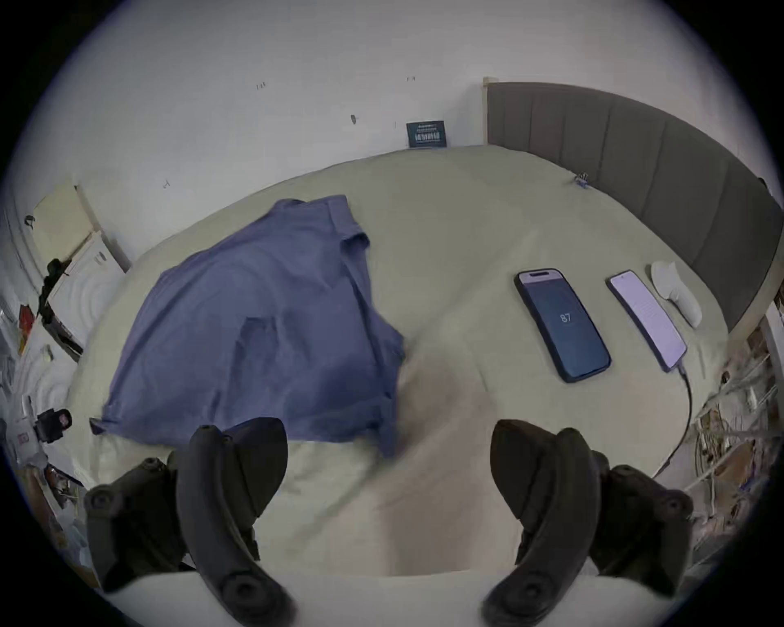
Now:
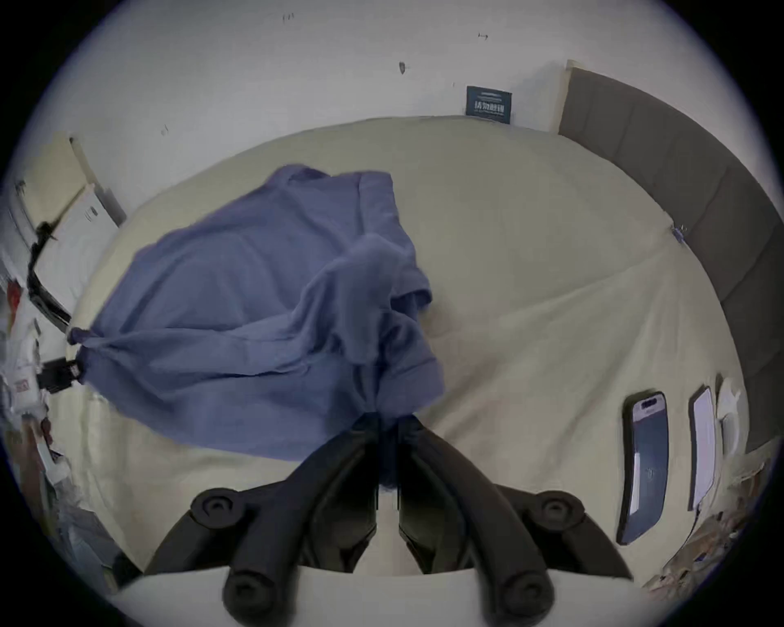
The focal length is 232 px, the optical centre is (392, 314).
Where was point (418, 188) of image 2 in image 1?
[367, 200]
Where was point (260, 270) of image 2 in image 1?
[274, 250]
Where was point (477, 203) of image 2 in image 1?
[402, 200]
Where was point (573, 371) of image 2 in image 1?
[461, 261]
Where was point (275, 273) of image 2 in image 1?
[283, 250]
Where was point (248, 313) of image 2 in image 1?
[268, 269]
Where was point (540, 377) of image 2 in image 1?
[437, 266]
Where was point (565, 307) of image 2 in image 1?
[455, 235]
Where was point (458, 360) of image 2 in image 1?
[385, 266]
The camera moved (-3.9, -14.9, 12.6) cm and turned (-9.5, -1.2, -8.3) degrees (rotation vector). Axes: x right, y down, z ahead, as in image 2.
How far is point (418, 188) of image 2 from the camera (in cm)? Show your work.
Same point in image 1: (367, 200)
Lens distortion: too large to triangulate
Depth by eye ≈ 28.6 cm
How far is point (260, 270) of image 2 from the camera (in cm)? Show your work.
Same point in image 1: (274, 250)
Lens distortion: too large to triangulate
Depth by eye ≈ 21.1 cm
